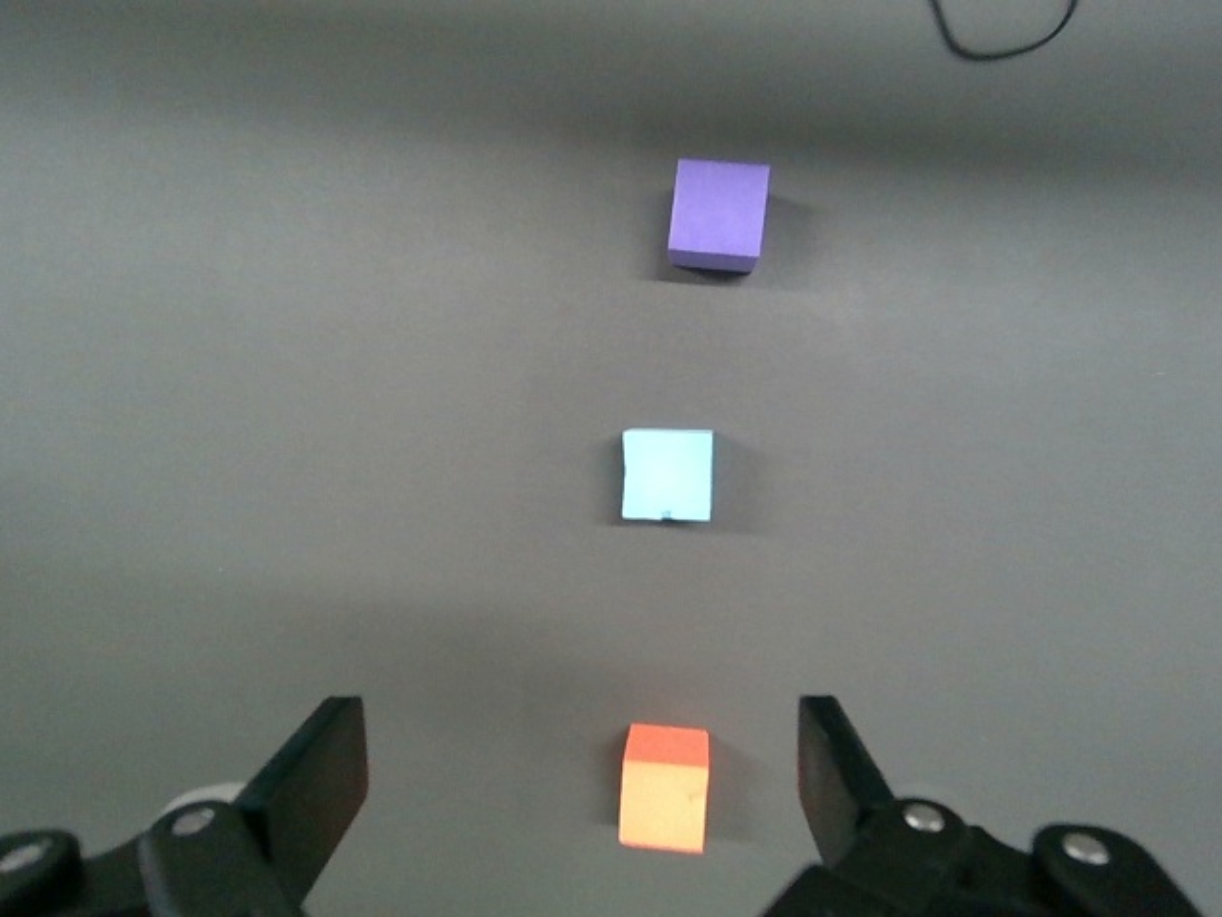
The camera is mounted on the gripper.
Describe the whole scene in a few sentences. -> Three small blocks, one purple, one light blue and one orange, sit in a rough line on a plain grey surface. Two black gripper fingers reach in from the bottom corners, with the orange block between them. A thin black cord curves into view at the top right.
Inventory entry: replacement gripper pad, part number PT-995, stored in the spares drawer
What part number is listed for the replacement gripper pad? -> PT-995
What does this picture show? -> A black gripper is open over a grey surface that holds three coloured blocks.
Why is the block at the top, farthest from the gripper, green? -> The block farthest from the gripper is purple, not green.
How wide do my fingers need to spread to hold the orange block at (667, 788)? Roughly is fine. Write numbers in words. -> sixty-three millimetres
